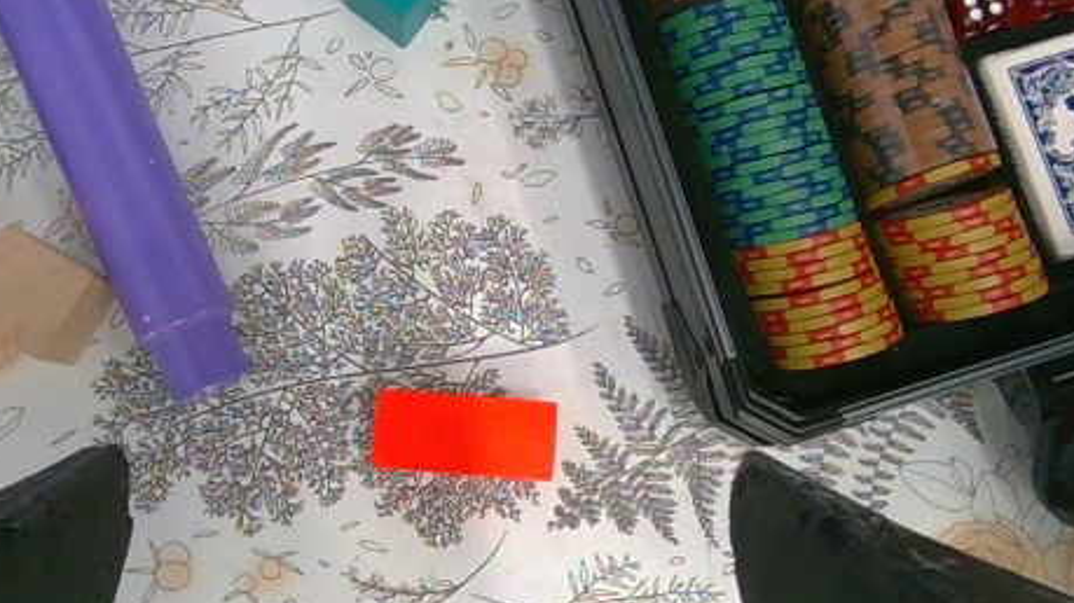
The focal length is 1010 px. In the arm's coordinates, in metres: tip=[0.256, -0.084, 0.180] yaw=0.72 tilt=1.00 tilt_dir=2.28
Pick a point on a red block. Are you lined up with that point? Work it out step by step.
Red block: at (462, 435)
Spot straight below the gripper: (420, 468)
Gap right in the image ≈ 0.013 m
Gap up in the image ≈ 0.010 m
Image right, in the arm's axes = (cos(yaw), sin(yaw)) = (cos(0.72), sin(0.72)) = (0.752, 0.659)
Image up, in the arm's axes = (-sin(yaw), cos(yaw)) = (-0.659, 0.752)
Move = gap right * image right + gap up * image up = 0.013 * (0.752, 0.659) + 0.010 * (-0.659, 0.752) = (0.003, 0.016) m
Goal = tip + move = (0.256, -0.084) + (0.003, 0.016) = (0.259, -0.068) m
Distance to move = sqrt(0.003^2 + 0.016^2) = 0.016 m
Lined up (within 0.02 m)? 0.016 < 0.02, so yes
